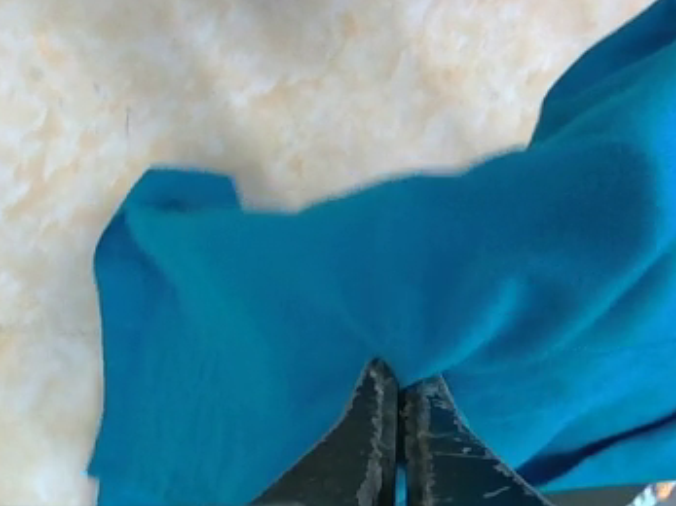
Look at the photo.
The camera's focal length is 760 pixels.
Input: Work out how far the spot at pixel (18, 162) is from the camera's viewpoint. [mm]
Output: ~477 mm
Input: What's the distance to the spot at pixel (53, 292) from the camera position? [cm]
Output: ~46.7 cm
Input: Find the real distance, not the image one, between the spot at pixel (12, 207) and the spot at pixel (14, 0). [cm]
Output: ~13.2 cm
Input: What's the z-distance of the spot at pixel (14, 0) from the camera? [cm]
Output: ~49.6 cm
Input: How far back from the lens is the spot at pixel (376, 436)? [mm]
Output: ~104 mm
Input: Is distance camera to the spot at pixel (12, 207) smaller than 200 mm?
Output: No
